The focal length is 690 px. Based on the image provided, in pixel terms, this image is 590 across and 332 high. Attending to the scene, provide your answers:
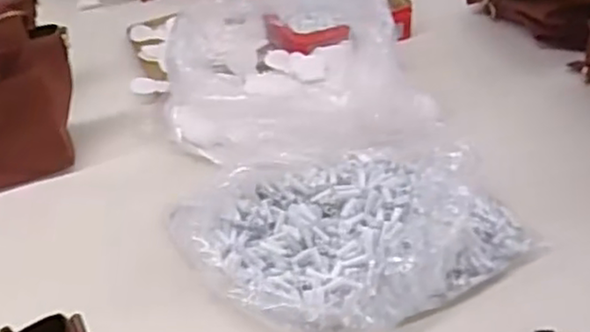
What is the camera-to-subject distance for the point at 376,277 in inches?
26.27

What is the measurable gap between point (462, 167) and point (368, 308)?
185mm

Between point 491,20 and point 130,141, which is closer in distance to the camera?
point 130,141

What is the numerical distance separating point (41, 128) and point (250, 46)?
340 mm

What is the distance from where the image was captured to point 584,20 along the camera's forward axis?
37.38 inches

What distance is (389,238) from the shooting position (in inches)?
27.60

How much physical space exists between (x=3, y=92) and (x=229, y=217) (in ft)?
1.059

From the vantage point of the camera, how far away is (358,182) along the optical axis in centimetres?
75.9

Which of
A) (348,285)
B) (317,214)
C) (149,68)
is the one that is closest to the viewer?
(348,285)

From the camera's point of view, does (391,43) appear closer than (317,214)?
No

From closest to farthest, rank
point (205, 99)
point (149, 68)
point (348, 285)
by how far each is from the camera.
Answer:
point (348, 285), point (205, 99), point (149, 68)

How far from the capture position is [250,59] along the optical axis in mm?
1019

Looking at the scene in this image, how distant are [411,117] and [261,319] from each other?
0.347 meters

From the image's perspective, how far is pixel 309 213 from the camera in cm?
74.9

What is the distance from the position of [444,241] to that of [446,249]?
25 mm

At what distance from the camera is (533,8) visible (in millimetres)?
1003

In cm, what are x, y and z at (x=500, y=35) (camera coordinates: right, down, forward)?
(32.8, -20.8, 111.7)

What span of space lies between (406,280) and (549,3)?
511 mm

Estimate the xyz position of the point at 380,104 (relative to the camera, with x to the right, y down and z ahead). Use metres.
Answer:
(0.101, -0.073, 0.827)

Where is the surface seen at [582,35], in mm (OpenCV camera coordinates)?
(387, -176, 948)

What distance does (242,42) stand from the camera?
106.5 centimetres

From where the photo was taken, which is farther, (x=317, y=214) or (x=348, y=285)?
(x=317, y=214)

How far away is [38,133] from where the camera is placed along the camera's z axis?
866mm
